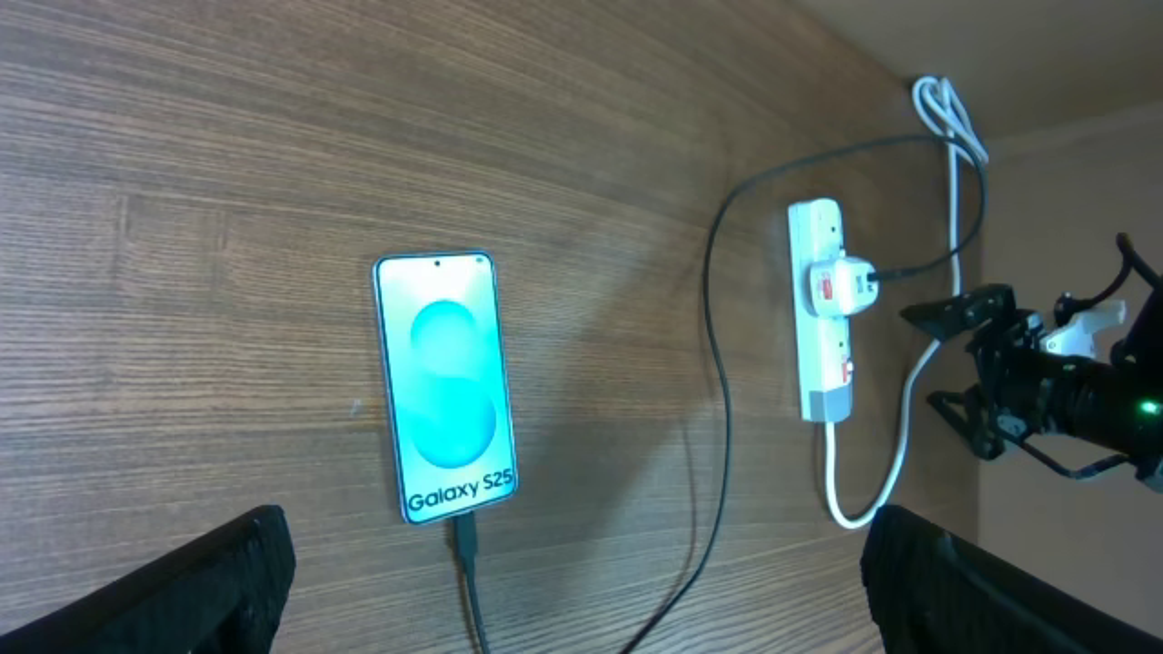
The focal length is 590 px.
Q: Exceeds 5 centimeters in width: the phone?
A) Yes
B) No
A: A
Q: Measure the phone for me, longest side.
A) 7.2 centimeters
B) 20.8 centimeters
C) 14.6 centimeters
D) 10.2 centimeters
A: C
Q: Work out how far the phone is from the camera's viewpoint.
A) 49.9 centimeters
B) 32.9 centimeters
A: B
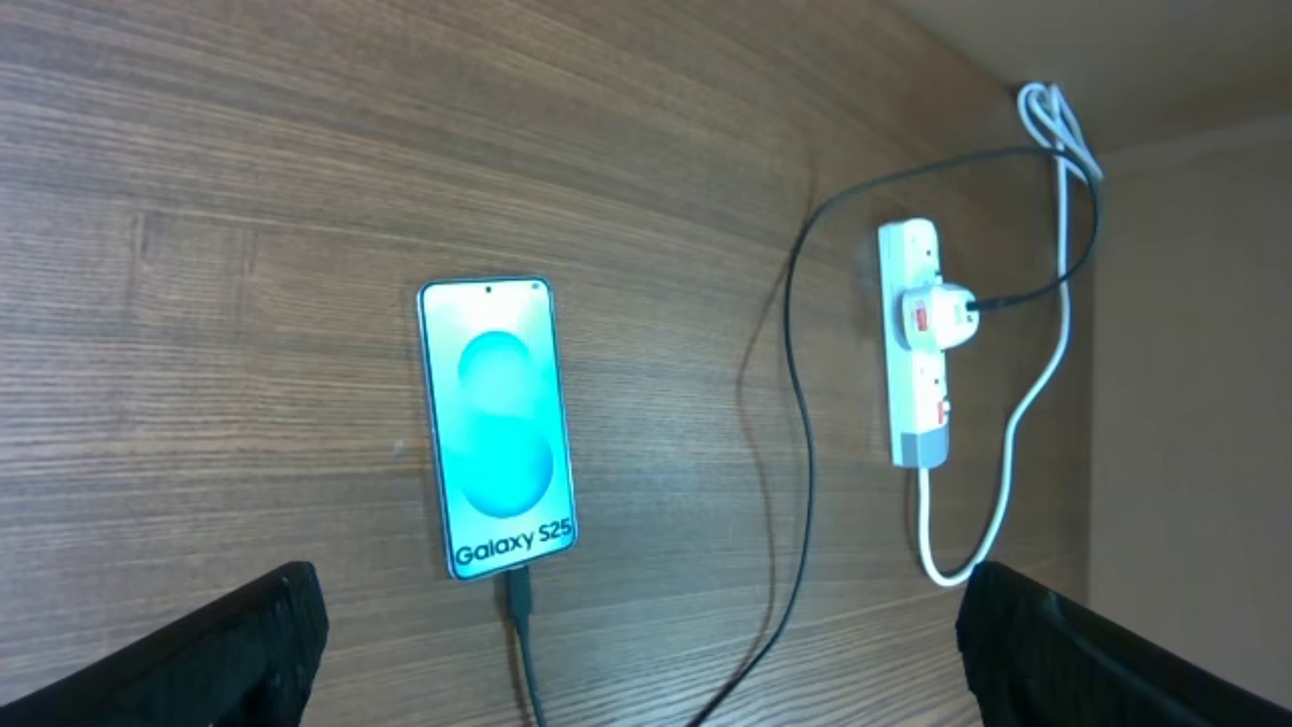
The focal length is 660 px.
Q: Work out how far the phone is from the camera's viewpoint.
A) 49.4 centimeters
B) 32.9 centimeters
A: B
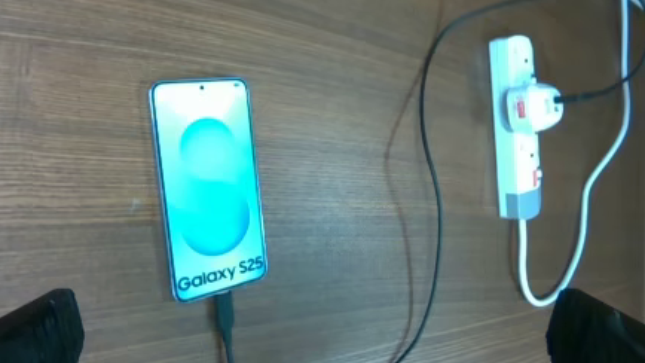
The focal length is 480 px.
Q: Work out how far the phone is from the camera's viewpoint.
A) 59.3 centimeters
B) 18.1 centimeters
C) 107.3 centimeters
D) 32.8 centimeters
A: D
